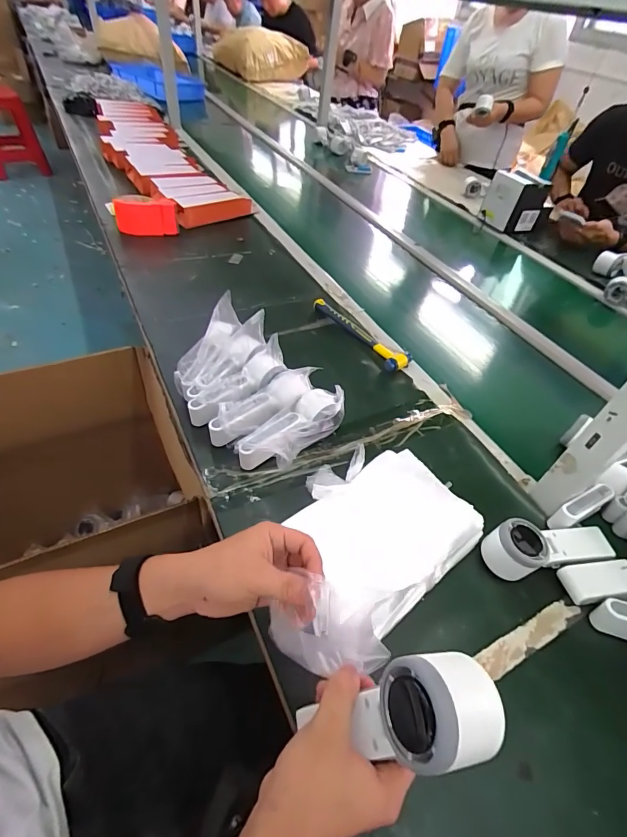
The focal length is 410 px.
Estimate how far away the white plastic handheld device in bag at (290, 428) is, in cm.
58.6
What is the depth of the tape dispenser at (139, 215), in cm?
100.1
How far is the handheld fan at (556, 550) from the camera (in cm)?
50.2
